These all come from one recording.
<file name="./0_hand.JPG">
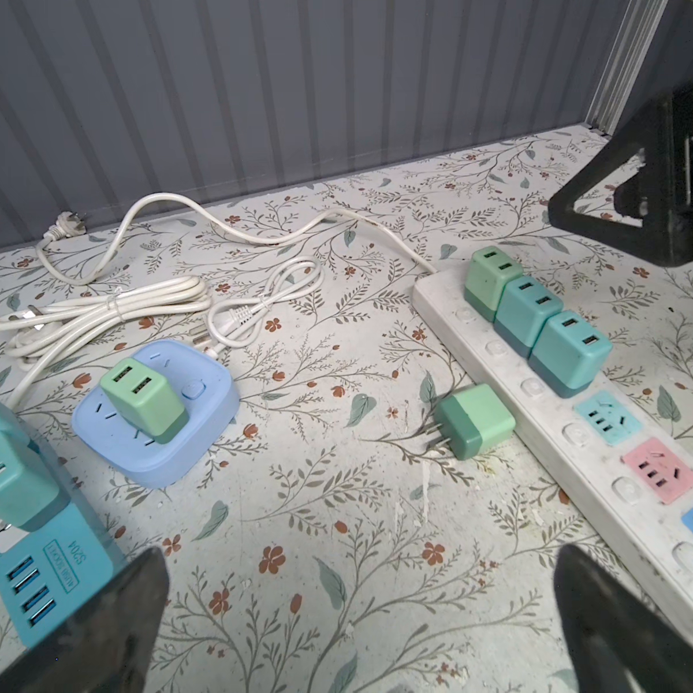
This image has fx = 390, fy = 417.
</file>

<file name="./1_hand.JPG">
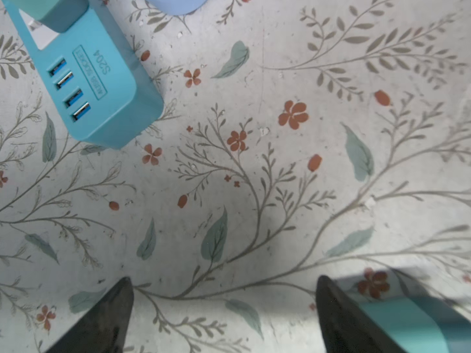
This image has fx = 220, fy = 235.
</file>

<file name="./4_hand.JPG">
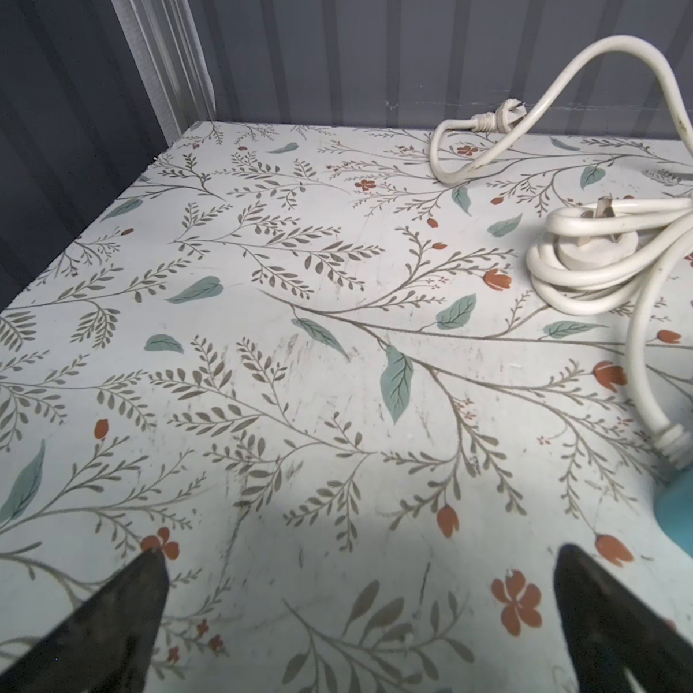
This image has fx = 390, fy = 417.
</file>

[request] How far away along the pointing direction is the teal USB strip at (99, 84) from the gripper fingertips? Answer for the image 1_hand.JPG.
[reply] 68 mm
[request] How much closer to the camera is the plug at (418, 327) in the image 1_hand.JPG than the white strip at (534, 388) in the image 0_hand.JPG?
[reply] 203 mm
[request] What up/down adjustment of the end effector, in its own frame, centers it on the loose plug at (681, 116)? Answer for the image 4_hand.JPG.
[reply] 98 mm up
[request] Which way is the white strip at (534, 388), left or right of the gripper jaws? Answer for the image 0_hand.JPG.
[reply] right
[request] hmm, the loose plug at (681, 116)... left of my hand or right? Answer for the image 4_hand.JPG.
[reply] right
